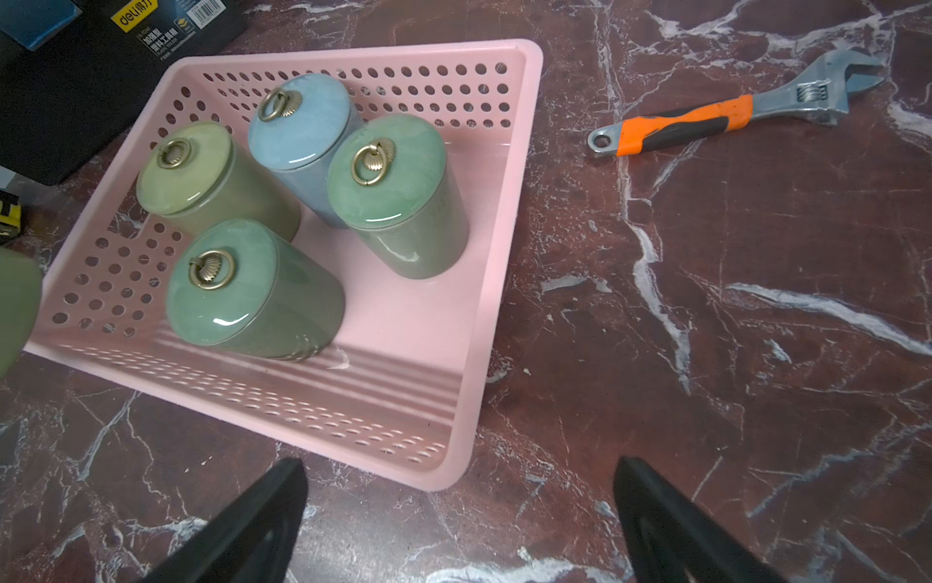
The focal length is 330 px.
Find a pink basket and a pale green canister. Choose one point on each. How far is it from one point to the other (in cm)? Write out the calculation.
Pink basket: pixel (380, 403), depth ≈ 24.4 cm
Pale green canister: pixel (254, 300), depth ≈ 19.3 cm
Difference in the image plane ≈ 9.7 cm
Depth difference = 24.4 − 19.3 = 5.1 cm
Straight-line distance = √(difference in the image plane² + depth difference²) = √(9.7² + 5.1²) = 11.0 cm
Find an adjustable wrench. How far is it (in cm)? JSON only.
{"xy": [810, 98], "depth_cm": 24.0}
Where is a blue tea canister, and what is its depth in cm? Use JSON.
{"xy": [306, 118], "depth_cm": 22.2}
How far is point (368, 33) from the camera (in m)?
0.392
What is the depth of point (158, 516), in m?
0.256
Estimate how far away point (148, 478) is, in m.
0.268
